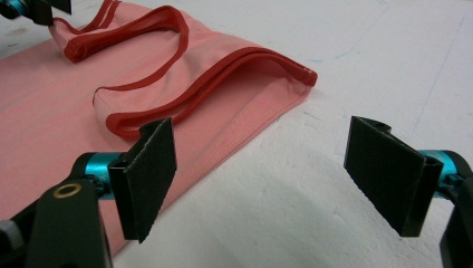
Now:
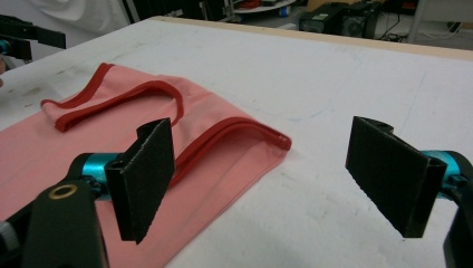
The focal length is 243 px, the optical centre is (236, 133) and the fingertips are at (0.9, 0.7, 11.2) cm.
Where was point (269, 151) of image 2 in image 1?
[290, 88]
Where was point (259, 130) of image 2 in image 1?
[280, 61]
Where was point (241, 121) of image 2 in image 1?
[261, 49]
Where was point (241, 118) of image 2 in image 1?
[260, 48]
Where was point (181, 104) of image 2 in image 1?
[187, 36]
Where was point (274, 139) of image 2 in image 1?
[298, 71]
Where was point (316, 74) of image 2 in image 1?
[338, 17]
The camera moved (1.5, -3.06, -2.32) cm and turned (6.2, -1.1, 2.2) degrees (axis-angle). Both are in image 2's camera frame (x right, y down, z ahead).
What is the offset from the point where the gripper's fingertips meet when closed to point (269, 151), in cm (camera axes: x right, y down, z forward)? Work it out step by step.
In image 1: (290, 88)
Lens distortion: small
Corrected for the turn = (290, 88) rotated by (-6.2, 1.1, -2.2) degrees = (293, 113)
Parallax in y = 113 − 151 = -38 px
Pixels from centre = 113 − 133 = -20 px
Depth = (focal length × move down − pixels from centre × move ahead) / parallax = (243 × (-3.06) − (-20) × (-2.32)) / (-38) = (-743.58 − 46.4) / (-38) = -789.98 / (-38) = 20.8 cm
Right of the camera = (x − centre x) × depth / focal length = (269 − 236) × 20.8 / 243 = 2.8 cm
Down from the camera = (y − centre y) × depth / focal length = (151 − 133) × 20.8 / 243 = 1.5 cm
From the fingertips = (right, down, depth) − fingertips = (2.8, 1.5, 20.8) − (0.9, 0.7, 11.2) = (1.9, 0.8, 9.6) cm
Between the fingers? no
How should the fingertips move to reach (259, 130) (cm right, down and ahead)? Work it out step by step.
In image 1: (280, 61)
Lens distortion: small
Corrected for the turn = (280, 61) rotated by (-6.2, 1.1, -2.2) degrees = (281, 87)
Parallax in y = 87 − 130 = -43 px
Pixels from centre = 87 − 133 = -46 px
Depth = (focal length × move down − pixels from centre × move ahead) / parallax = (243 × (-3.06) − (-46) × (-2.32)) / (-43) = (-743.58 − 106.72) / (-43) = -850.3 / (-43) = 19.8 cm
Right of the camera = (x − centre x) × depth / focal length = (259 − 236) × 19.8 / 243 = 1.9 cm
Down from the camera = (y − centre y) × depth / focal length = (130 − 133) × 19.8 / 243 = -0.2 cm
From the fingertips = (right, down, depth) − fingertips = (1.9, -0.2, 19.8) − (0.9, 0.7, 11.2) = (1.0, -0.9, 8.6) cm
Between the fingers? no
